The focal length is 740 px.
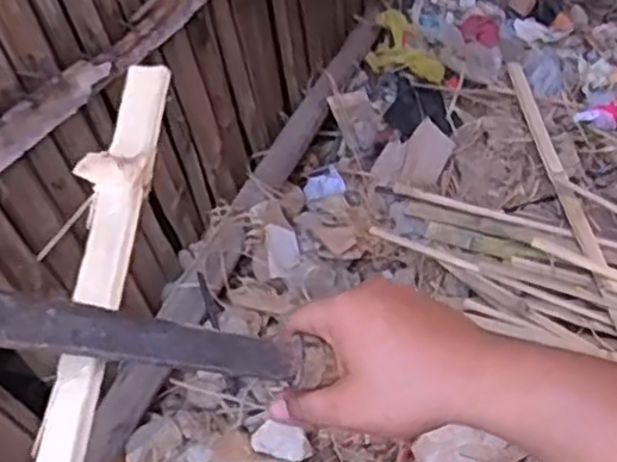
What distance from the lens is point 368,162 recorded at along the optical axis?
1123mm

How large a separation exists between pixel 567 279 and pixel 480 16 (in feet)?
1.888

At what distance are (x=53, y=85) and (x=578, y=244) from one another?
2.050ft

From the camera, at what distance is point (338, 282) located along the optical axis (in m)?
0.993

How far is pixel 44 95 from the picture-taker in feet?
2.342

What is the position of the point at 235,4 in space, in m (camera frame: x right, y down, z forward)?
(-0.077, -0.268, 0.966)

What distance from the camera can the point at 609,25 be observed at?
126.0 centimetres

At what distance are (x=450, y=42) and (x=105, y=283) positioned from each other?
944 millimetres

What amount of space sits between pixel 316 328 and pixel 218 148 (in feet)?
1.937

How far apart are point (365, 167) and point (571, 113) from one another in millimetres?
331

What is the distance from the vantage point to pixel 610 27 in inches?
49.06

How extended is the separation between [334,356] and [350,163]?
2.439 feet

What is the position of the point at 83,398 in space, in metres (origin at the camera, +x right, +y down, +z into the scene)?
(-0.107, 0.085, 0.390)

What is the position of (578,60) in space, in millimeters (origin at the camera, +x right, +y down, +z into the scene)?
(453, -286, 1210)

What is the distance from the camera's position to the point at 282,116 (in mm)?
1140

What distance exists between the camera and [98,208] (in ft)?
1.420

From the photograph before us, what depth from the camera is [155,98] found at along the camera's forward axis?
45.9cm

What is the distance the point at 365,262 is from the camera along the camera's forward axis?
1.026 m
